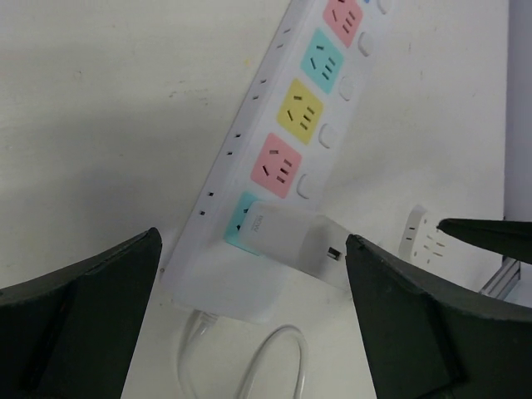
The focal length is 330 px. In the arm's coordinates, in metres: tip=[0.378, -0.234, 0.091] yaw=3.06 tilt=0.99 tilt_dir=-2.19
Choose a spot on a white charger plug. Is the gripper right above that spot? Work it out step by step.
White charger plug: pixel (298, 237)
Going straight down, the gripper lands at: (199, 225)
Offset right in the image ≈ 0.027 m
Offset up in the image ≈ -0.001 m
Image right, in the arm's axes = (cos(yaw), sin(yaw)) = (cos(3.06), sin(3.06)) = (-0.997, 0.082)
Image up, in the arm's axes = (-sin(yaw), cos(yaw)) = (-0.082, -0.997)
Move = offset right * image right + offset up * image up = 0.027 * (-0.997, 0.082) + (-0.001) * (-0.082, -0.997) = (-0.027, 0.003) m
New position = tip + move = (0.378, -0.234) + (-0.027, 0.003) = (0.351, -0.231) m
Distance to move = sqrt((-0.027)^2 + 0.003^2) = 0.027 m
Lined up (within 0.02 m)? 0.027 >= 0.02, so no
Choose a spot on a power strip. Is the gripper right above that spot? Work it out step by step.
Power strip: pixel (279, 150)
Going straight down, the gripper lands at: (199, 225)
Offset right in the image ≈ 0.054 m
Offset up in the image ≈ 0.047 m
Image right, in the arm's axes = (cos(yaw), sin(yaw)) = (cos(3.06), sin(3.06)) = (-0.997, 0.082)
Image up, in the arm's axes = (-sin(yaw), cos(yaw)) = (-0.082, -0.997)
Move = offset right * image right + offset up * image up = 0.054 * (-0.997, 0.082) + 0.047 * (-0.082, -0.997) = (-0.058, -0.042) m
New position = tip + move = (0.378, -0.234) + (-0.058, -0.042) = (0.320, -0.276) m
Distance to move = sqrt((-0.058)^2 + (-0.042)^2) = 0.072 m
Lined up (within 0.02 m)? 0.072 >= 0.02, so no
